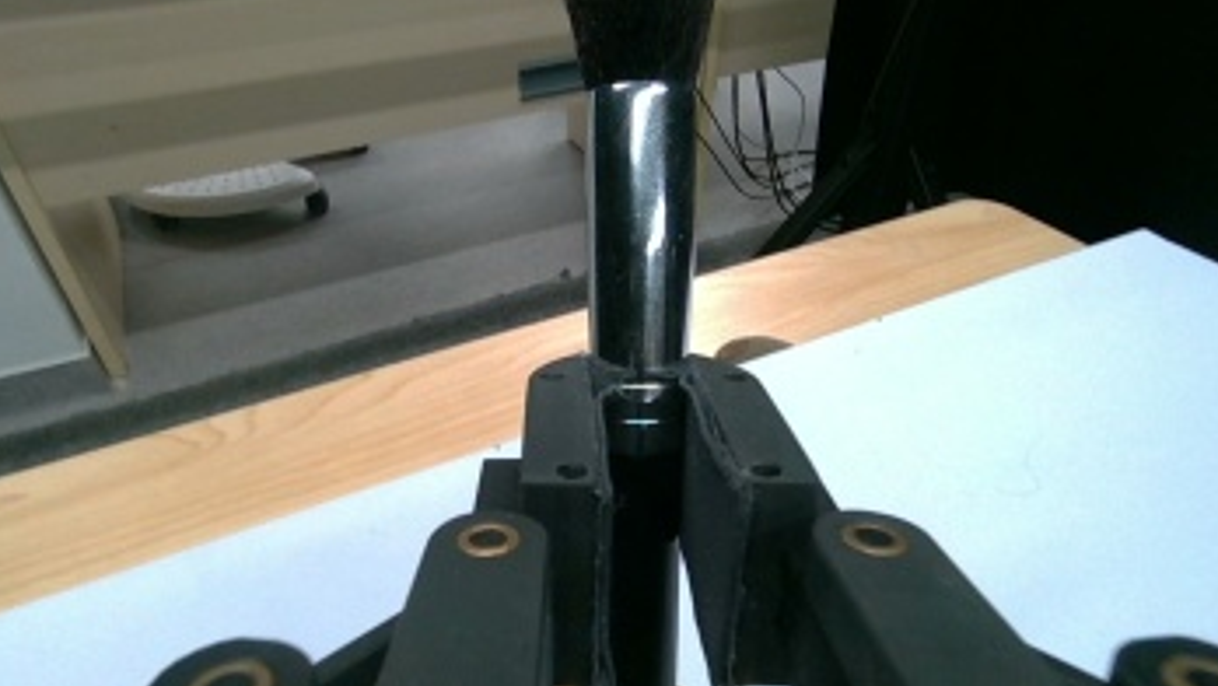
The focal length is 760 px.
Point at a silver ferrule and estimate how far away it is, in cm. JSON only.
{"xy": [638, 155], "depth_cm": 8.2}
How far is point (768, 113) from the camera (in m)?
1.69
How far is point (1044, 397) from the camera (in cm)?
32.5
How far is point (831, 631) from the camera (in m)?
0.06
